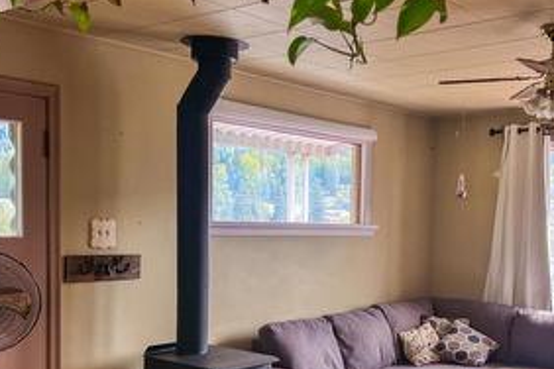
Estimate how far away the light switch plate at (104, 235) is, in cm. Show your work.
Opposite edges: (102, 217), (102, 250)
Real size: about 16.9 cm
Size in the image = 250 - 217 = 33 px
Focal length: about 710 px
Distance from the camera = focal length * real size / size in the image = 710 * 16.9 / 33 = 363.6 cm
